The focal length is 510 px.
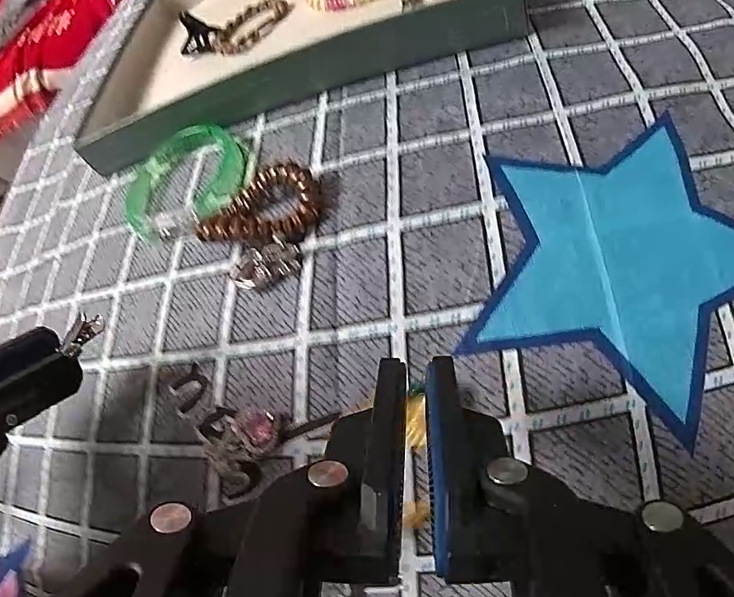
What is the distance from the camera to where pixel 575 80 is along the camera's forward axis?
0.676 feet

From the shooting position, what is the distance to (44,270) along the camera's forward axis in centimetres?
29.5

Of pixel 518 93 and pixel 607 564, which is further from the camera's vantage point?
pixel 518 93

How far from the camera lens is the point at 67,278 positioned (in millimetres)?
278

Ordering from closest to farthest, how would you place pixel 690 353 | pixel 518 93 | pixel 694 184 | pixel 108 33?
pixel 690 353
pixel 694 184
pixel 518 93
pixel 108 33

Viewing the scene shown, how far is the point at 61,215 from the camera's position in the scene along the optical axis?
0.316m

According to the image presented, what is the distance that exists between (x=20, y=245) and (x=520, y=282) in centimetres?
36.0

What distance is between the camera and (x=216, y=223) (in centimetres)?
22.6

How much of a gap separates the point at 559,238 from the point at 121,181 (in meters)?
0.270

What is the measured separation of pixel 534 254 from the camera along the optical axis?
0.179 m

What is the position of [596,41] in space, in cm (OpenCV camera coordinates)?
(11.5, -12.8, 21.2)

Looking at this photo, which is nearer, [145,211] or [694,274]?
[694,274]

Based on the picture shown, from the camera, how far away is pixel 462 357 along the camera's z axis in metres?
0.173

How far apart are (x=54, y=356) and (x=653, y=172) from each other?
0.831ft

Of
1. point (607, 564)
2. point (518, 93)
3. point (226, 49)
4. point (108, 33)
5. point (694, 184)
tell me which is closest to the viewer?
point (607, 564)

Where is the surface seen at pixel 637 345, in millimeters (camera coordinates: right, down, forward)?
(89, 17, 151)

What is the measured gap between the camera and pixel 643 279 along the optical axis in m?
0.159

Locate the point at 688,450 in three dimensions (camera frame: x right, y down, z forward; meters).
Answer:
(0.098, 0.050, 0.130)

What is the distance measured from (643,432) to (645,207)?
0.279 ft

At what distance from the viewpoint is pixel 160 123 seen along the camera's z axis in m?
0.268

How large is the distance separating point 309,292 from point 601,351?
11.5 cm

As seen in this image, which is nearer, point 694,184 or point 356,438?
point 356,438

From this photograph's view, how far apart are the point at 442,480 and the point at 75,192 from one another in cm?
34.5
